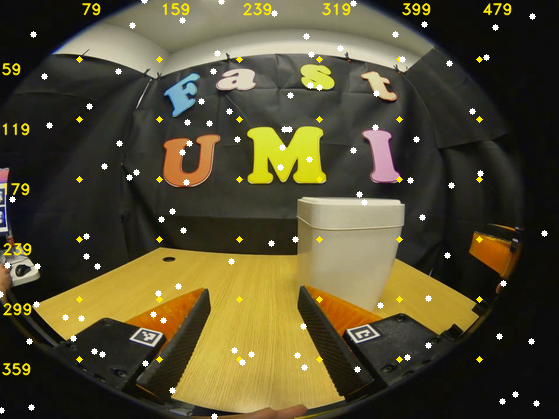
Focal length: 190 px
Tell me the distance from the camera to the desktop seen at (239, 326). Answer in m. 0.290 m.
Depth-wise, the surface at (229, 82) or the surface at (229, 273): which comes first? The surface at (229, 273).
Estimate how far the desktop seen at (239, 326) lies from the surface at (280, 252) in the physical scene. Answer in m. 0.494 m.
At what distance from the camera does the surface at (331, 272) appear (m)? 0.293 m.
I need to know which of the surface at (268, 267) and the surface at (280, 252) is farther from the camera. The surface at (280, 252).
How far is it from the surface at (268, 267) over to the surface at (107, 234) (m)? 0.794 m.
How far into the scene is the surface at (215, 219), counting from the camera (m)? 0.748 m.
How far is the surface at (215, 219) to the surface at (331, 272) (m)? 0.585 m.
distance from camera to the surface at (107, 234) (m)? 0.607 m.
